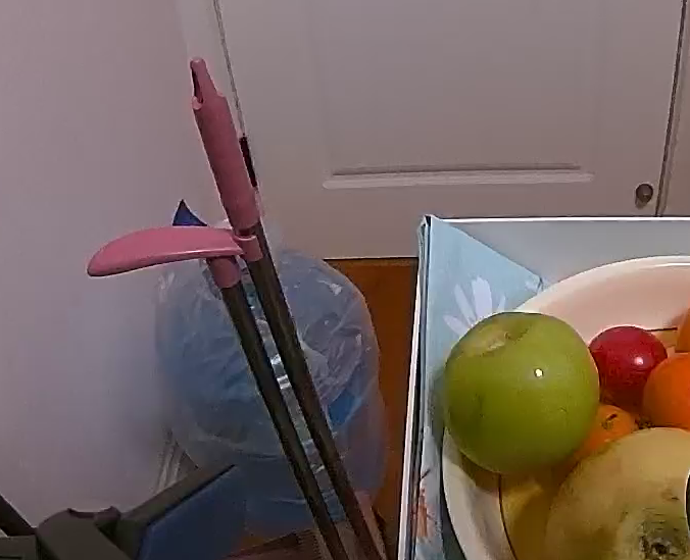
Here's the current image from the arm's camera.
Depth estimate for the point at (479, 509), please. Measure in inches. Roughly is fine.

10 in

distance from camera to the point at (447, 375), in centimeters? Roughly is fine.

24 cm

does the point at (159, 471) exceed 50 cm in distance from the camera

Yep

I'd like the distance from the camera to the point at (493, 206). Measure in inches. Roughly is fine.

56 in

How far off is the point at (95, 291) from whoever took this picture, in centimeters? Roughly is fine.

97 cm

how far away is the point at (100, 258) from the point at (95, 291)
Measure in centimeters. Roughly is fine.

51 cm

